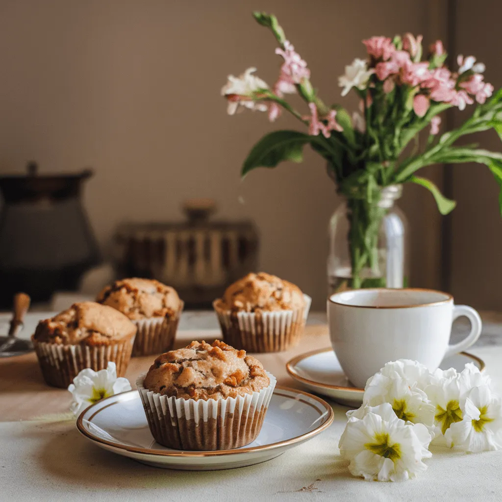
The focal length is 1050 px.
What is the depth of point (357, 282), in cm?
89.2
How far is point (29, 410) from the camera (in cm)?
69.9
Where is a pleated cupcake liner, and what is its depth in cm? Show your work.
Position in the image: (205, 419)
Endpoints: (147, 419), (263, 418)
Apparent span = √((263 - 147)² + (419 - 418)²) = 116 px
Real span ≈ 6.7 cm
Distance = focal length · real span / apparent span = 1050 · 6.7 / 116 = 60.6 cm
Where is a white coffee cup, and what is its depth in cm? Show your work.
Position in the image: (394, 329)
Endpoints: (331, 333), (480, 321)
Apparent span = √((480 - 331)² + (333 - 321)²) = 149 px
Real span ≈ 9.7 cm
Distance = focal length · real span / apparent span = 1050 · 9.7 / 149 = 68.4 cm
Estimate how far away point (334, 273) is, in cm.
91.8
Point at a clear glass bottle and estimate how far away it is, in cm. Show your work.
Position in the image: (385, 249)
Endpoints: (330, 294), (401, 187)
Apparent span = √((401 - 330)² + (294 - 187)²) = 128 px
Real span ≈ 11.1 cm
Distance = focal length · real span / apparent span = 1050 · 11.1 / 128 = 91.1 cm
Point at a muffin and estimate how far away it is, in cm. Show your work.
Position in the image: (205, 397)
Endpoints: (142, 401), (271, 393)
Apparent span = √((271 - 142)² + (401 - 393)²) = 129 px
Real span ≈ 7.5 cm
Distance = focal length · real span / apparent span = 1050 · 7.5 / 129 = 61.0 cm
